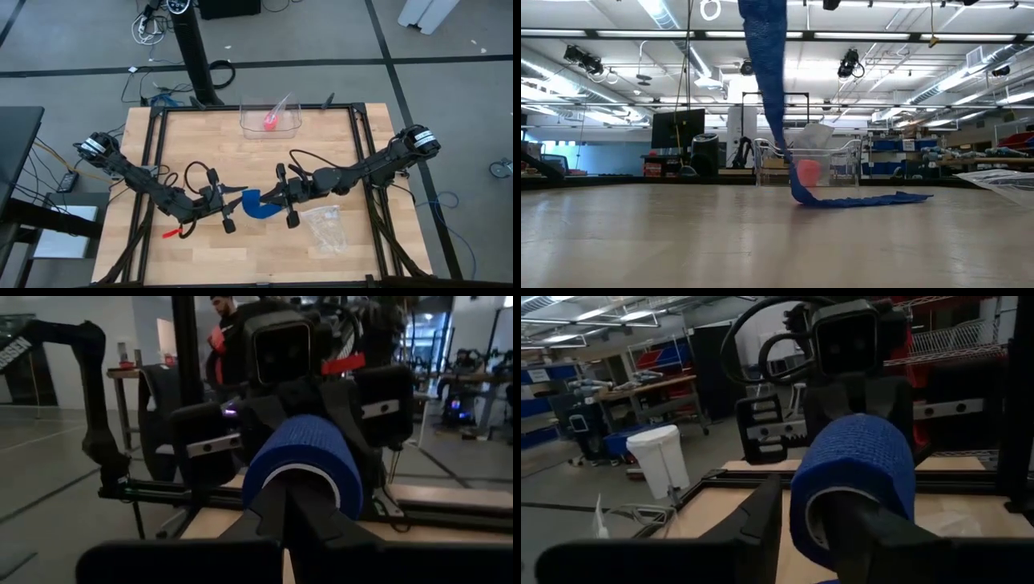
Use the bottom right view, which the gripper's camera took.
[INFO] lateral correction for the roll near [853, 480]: right
